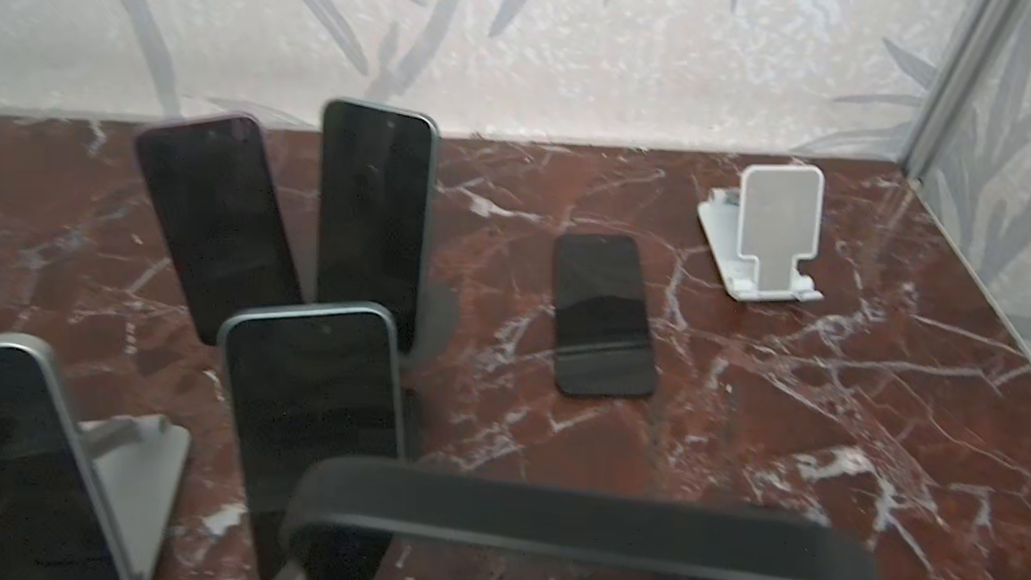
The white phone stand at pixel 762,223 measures 9.6 centimeters across.
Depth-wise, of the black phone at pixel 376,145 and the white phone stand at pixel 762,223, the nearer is the black phone.
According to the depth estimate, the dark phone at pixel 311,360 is 26.6 centimeters from the camera.
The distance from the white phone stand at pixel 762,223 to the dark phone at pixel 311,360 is 33.7 centimeters.
